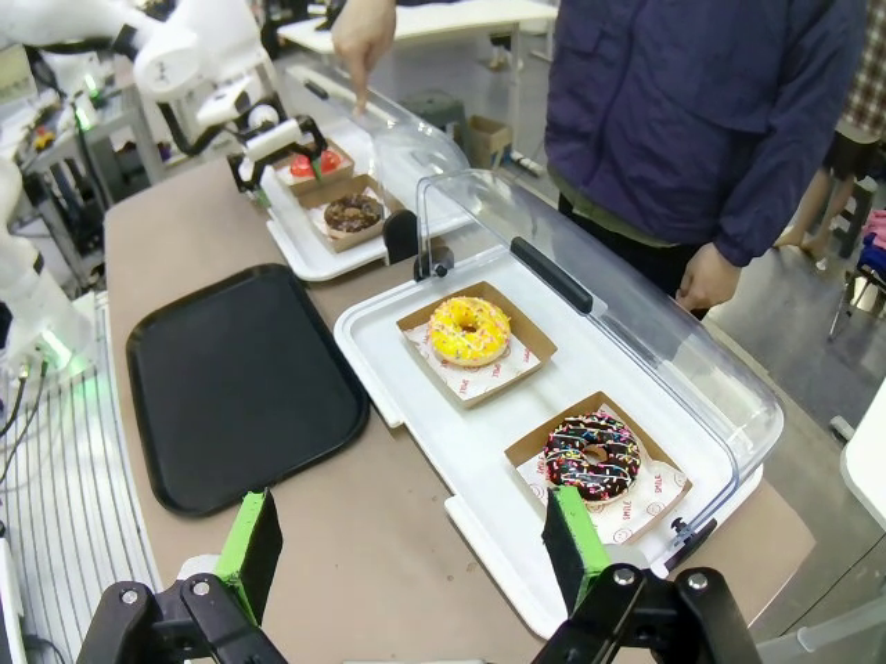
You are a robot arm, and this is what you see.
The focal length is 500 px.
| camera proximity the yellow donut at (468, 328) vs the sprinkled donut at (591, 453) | The sprinkled donut |
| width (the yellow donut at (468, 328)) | 89 millimeters |
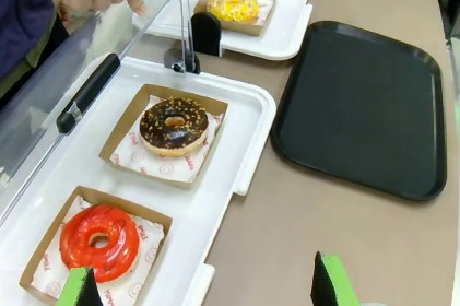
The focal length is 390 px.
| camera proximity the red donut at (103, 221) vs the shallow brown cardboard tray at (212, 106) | The red donut |
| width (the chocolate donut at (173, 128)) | 91 millimeters |
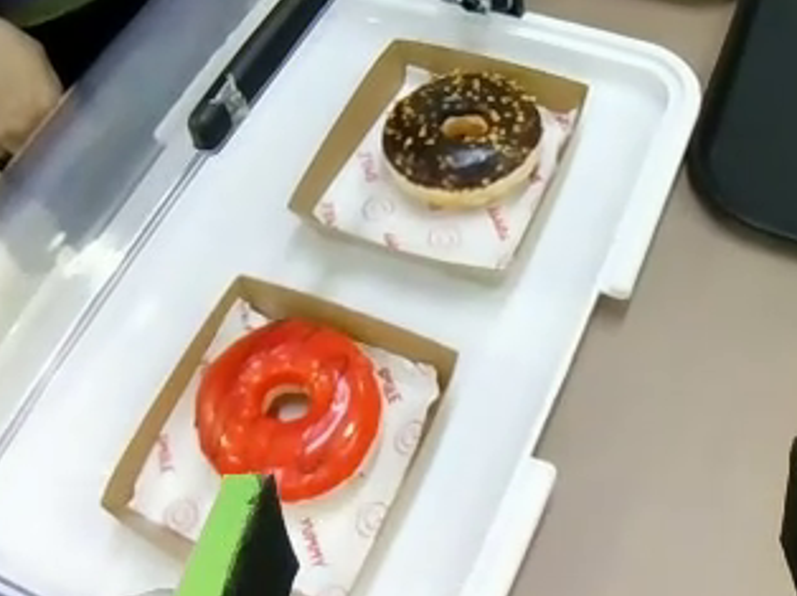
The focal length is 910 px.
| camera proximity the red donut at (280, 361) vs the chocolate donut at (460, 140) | The red donut |
